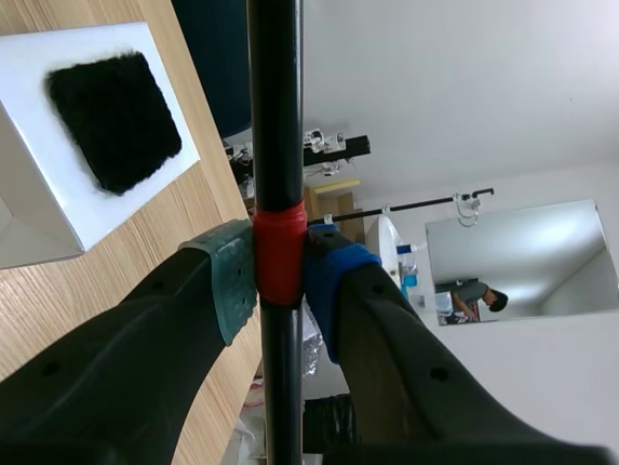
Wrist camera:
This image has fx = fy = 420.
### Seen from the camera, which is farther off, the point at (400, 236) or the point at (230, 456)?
the point at (400, 236)

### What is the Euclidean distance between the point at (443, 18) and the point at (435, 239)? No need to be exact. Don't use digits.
one hundred thirty-six centimetres

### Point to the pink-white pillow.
not visible

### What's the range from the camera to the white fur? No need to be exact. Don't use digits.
not in this picture

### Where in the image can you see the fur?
(112, 120)

